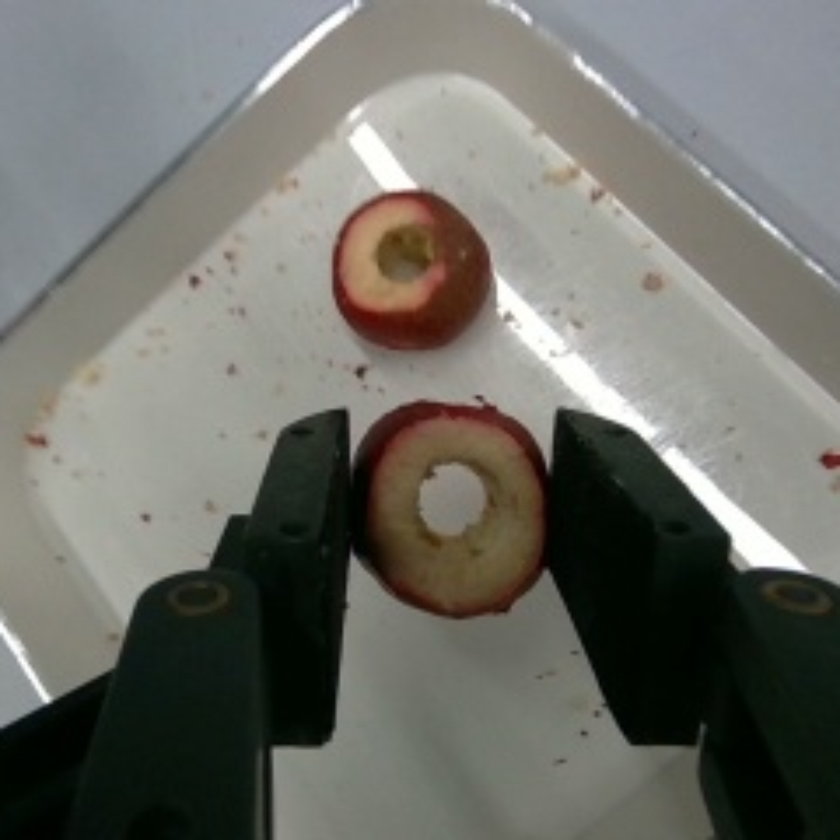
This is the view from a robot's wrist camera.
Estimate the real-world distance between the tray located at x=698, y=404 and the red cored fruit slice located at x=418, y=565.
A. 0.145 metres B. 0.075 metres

B.

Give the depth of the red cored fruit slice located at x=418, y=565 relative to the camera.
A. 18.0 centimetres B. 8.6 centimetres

B.

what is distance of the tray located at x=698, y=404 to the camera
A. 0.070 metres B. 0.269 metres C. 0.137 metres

C.

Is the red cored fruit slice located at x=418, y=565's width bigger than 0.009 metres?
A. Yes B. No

A.

